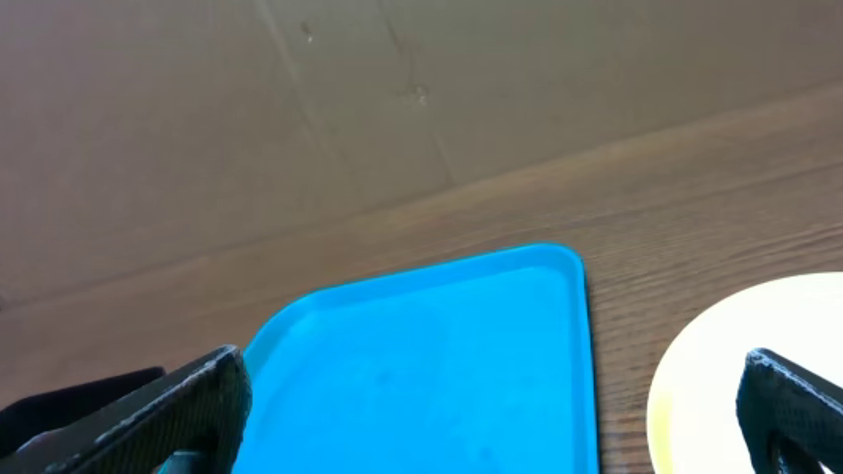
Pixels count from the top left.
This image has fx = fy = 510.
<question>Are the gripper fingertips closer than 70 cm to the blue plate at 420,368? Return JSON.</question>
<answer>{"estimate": true}</answer>
